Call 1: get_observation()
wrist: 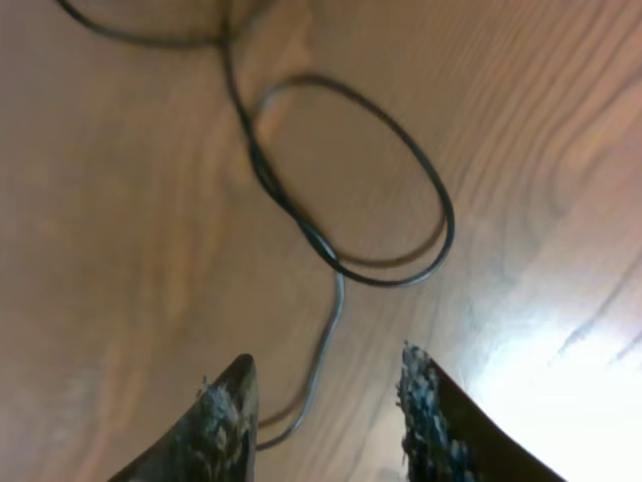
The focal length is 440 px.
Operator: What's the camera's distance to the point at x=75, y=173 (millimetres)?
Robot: 313
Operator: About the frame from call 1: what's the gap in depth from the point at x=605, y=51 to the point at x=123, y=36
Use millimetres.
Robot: 49
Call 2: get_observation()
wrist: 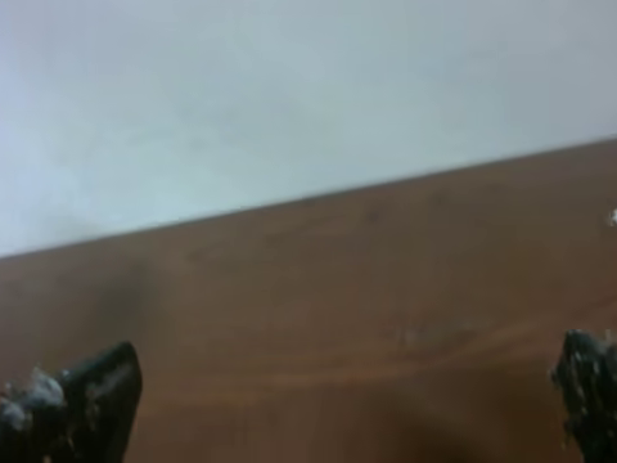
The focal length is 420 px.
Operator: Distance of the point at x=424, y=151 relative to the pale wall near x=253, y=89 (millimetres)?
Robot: 254
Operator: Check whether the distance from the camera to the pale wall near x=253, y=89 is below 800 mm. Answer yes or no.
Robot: Yes.
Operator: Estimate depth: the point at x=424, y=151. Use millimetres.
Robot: 592
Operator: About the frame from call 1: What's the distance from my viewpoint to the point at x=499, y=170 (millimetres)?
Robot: 262
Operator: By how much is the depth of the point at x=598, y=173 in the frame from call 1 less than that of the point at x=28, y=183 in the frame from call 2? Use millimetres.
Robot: 406
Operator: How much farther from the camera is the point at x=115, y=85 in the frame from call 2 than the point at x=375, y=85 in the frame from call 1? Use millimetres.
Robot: 307
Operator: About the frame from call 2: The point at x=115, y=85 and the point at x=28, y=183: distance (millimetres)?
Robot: 221
